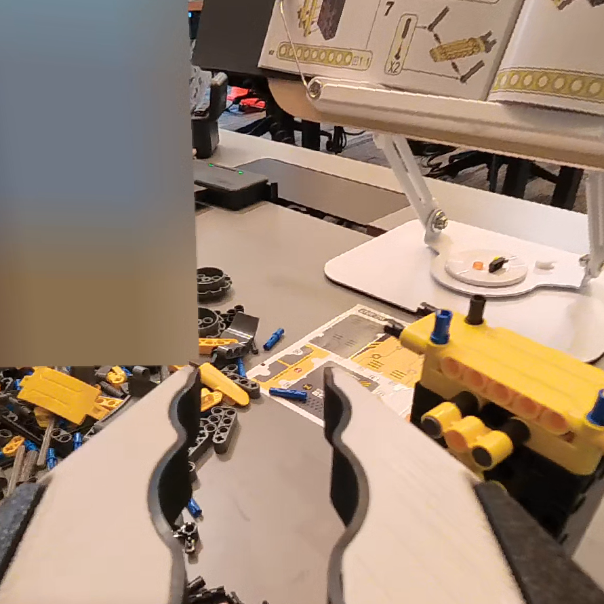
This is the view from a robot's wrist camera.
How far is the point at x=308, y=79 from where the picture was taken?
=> 42.4 cm
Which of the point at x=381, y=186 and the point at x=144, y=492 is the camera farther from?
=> the point at x=381, y=186
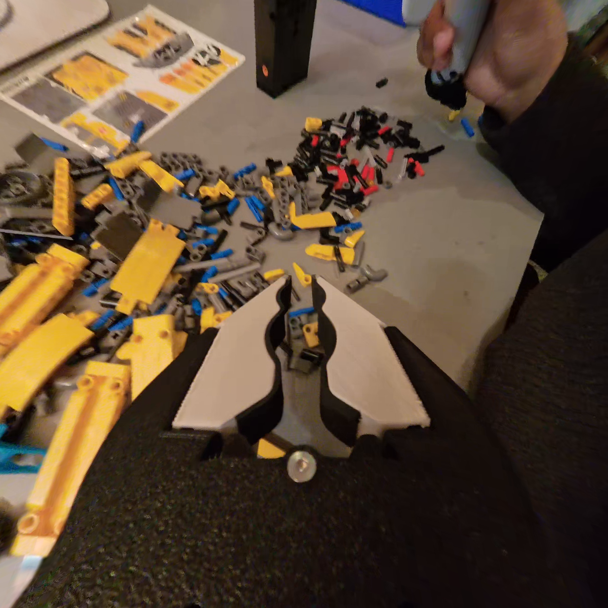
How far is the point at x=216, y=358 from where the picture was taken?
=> 8.2 cm
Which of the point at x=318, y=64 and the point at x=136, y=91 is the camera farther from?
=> the point at x=318, y=64
